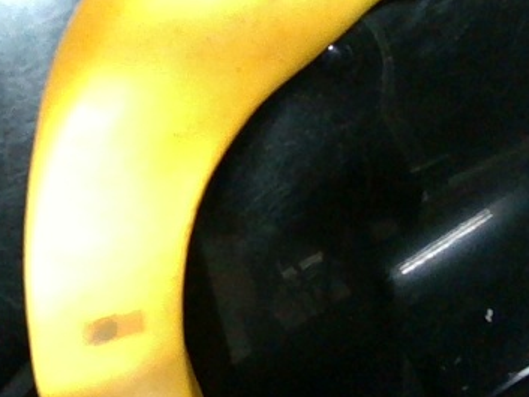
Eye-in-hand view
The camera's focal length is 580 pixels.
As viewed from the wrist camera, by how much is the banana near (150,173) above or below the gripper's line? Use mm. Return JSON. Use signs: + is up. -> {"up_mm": 63}
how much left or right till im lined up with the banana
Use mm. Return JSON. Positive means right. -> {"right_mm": -11}
